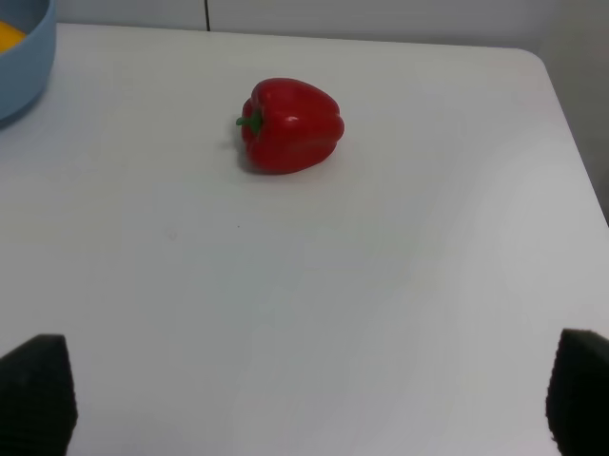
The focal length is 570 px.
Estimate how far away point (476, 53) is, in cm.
67.9
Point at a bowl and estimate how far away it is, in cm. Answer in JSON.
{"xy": [24, 66], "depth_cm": 49.8}
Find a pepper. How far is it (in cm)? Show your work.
Position in the image: (290, 126)
Opposite edges: (240, 137), (338, 109)
Size in pixels = √((338 - 240)² + (137 - 109)²) = 102 px
Actual size ≈ 9.3 cm
Distance from the camera = focal length · actual size / size in pixels = 570 · 9.3 / 102 = 52.0 cm
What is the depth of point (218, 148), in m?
0.556
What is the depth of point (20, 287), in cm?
44.5
